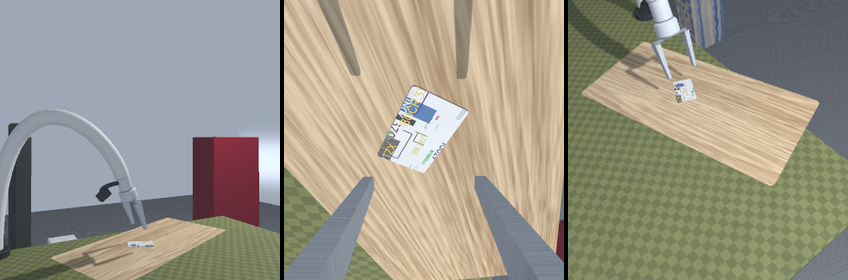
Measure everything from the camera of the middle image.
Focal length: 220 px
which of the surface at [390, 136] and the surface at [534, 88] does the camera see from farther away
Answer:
surface at [390, 136]
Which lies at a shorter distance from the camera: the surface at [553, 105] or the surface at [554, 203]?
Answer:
surface at [553, 105]
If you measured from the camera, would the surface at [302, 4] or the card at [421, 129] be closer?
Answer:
surface at [302, 4]
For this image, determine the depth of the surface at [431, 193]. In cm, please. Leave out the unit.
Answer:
26.0
